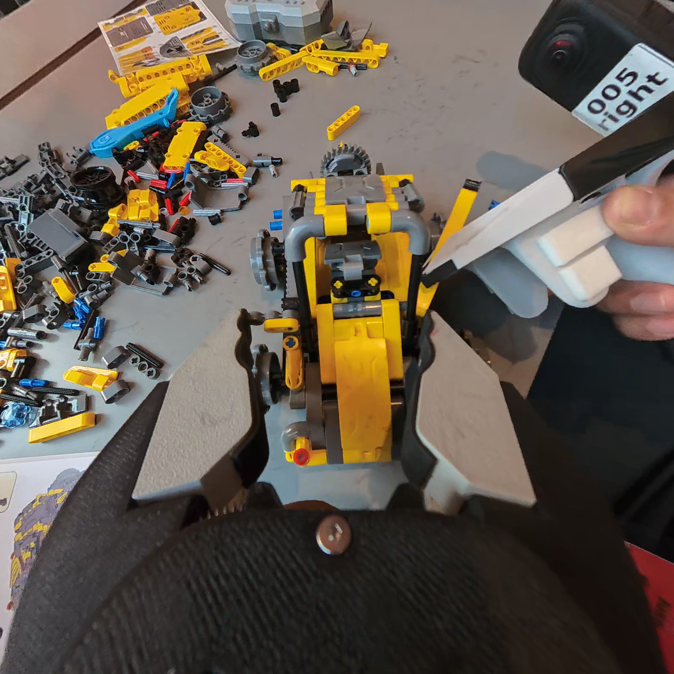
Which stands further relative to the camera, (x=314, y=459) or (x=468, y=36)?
(x=468, y=36)

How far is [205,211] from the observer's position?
0.231m

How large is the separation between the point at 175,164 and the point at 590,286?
1.020 feet

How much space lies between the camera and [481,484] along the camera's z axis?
2.41 inches

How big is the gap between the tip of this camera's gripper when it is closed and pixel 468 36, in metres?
0.347

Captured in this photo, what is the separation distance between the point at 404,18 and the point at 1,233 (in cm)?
44.1

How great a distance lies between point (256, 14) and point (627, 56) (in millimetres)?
325

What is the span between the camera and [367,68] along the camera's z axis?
11.19 inches

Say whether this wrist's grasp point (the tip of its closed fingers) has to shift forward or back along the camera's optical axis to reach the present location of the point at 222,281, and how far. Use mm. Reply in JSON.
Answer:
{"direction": "forward", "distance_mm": 60}

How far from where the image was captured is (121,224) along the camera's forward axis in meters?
0.232

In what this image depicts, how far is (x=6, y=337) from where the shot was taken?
0.209m

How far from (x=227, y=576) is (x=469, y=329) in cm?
17.9

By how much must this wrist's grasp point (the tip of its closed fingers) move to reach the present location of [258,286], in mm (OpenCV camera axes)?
(-57, -22, 56)

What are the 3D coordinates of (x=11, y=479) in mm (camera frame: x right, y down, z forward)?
(-200, 88, 174)

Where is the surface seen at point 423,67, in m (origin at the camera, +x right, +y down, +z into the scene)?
(0.085, -0.265, 0.278)

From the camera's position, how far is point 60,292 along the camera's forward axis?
21.1cm

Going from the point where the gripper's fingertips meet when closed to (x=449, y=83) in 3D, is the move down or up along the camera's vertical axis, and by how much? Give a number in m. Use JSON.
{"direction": "up", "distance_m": 0.224}

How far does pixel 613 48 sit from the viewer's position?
0.144 m

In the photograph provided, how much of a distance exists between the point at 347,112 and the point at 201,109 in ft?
0.443

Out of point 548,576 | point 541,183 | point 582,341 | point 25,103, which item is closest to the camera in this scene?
point 548,576

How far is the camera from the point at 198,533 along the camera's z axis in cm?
5.0

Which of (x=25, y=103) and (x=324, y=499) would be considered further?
(x=25, y=103)

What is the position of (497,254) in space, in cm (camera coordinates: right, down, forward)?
(8.9, -4.6, 15.7)

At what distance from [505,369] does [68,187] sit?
372 millimetres

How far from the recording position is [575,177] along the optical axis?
11.2 cm

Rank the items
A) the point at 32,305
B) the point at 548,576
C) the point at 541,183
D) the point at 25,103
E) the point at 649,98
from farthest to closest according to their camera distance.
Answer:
the point at 25,103, the point at 32,305, the point at 649,98, the point at 541,183, the point at 548,576
